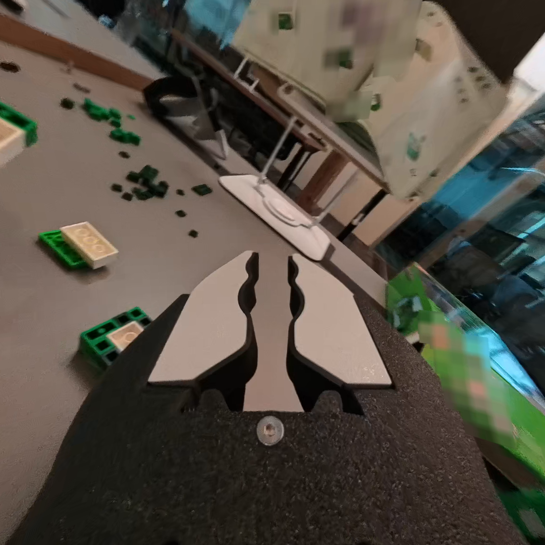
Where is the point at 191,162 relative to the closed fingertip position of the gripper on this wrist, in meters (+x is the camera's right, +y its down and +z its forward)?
(-0.136, -0.174, 0.238)

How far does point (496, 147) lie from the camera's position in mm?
2879

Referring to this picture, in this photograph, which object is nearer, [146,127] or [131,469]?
[131,469]

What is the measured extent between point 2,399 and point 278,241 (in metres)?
0.309

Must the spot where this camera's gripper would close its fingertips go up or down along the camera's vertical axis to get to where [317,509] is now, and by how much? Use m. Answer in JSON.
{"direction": "down", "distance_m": 0.050}

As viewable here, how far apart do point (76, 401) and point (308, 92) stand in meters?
0.400

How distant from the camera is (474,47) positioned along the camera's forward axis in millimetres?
312

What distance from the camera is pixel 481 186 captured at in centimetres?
301.6

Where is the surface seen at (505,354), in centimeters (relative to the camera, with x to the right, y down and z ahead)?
(38.4, 13.6, 37.7)

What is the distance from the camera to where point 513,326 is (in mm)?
2634

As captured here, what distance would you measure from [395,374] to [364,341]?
1.3cm

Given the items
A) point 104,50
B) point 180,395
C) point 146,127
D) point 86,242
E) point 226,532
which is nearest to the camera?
point 226,532

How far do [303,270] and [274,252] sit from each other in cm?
22.4

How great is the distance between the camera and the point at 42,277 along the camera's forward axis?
14.0 cm

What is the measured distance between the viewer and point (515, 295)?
281.0 centimetres

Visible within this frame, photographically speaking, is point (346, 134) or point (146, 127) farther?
point (146, 127)

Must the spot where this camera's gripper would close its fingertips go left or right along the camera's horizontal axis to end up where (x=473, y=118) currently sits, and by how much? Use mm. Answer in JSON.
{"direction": "right", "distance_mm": 295}

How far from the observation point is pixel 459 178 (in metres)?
3.083

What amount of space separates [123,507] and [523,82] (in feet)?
13.872

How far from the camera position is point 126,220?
21.0cm

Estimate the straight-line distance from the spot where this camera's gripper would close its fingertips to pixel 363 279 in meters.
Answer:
0.374

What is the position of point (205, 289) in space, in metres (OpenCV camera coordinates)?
(-0.028, 0.007, 0.097)

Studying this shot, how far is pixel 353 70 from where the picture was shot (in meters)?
0.309

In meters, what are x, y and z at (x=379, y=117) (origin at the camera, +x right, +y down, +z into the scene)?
(0.136, -0.198, 0.292)

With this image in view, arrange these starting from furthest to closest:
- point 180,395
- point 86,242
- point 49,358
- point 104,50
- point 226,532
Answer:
point 104,50
point 86,242
point 49,358
point 180,395
point 226,532

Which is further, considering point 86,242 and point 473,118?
point 473,118

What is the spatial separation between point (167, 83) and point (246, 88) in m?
1.410
